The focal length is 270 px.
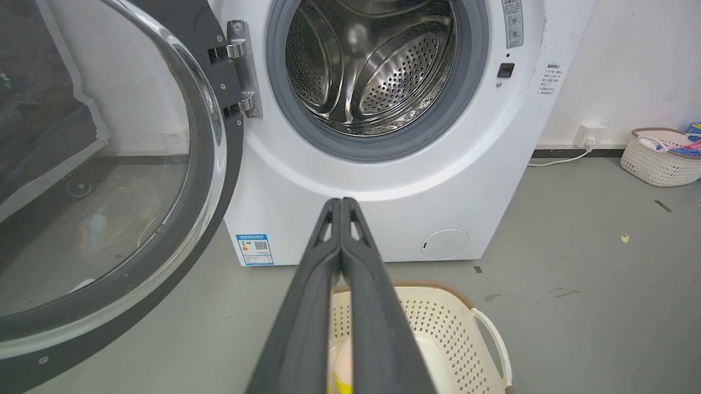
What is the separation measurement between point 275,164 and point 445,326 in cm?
43.9

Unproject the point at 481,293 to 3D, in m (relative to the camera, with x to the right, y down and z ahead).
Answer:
(0.325, 0.243, 0.632)

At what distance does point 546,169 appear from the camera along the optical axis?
1.054 meters

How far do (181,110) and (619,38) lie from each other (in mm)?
1313

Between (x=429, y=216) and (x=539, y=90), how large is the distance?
0.979 ft

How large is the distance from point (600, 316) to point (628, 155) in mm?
845

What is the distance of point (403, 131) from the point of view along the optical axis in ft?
1.622

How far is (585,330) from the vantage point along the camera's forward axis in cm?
55.3

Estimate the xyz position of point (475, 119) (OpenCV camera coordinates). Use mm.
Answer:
(225, -127, 460)

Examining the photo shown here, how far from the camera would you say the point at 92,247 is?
0.903 feet

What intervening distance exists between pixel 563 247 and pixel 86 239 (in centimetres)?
101.3

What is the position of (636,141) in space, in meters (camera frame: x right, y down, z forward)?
(1.155, -0.204, 0.989)

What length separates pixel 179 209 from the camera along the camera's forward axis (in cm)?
33.5

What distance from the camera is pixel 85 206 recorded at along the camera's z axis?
262 mm

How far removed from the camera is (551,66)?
388 millimetres

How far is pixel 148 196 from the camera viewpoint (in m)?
0.317

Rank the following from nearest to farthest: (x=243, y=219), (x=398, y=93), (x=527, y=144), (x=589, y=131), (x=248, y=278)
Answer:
1. (x=527, y=144)
2. (x=243, y=219)
3. (x=248, y=278)
4. (x=398, y=93)
5. (x=589, y=131)

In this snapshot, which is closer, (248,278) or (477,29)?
(477,29)

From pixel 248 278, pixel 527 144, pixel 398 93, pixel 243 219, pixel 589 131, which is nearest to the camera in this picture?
pixel 527 144

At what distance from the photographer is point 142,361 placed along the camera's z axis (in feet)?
1.688

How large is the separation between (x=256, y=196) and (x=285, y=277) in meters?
0.248

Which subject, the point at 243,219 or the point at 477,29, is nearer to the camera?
the point at 477,29

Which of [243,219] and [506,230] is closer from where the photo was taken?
[243,219]
